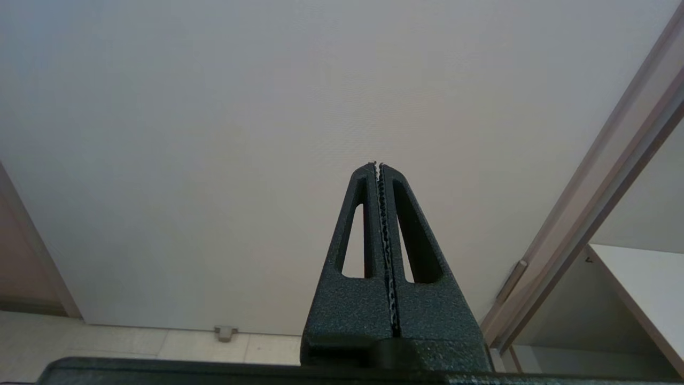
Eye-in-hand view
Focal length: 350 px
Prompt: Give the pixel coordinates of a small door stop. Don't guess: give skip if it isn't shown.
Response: (224, 332)

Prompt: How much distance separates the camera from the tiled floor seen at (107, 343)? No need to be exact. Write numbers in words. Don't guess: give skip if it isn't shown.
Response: Seven hundred thirty-seven millimetres

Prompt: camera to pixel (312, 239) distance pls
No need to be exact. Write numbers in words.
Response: Six hundred forty-eight millimetres

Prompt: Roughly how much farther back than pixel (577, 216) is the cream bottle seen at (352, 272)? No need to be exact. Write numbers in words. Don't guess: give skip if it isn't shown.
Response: skip

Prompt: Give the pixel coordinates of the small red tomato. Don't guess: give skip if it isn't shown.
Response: skip

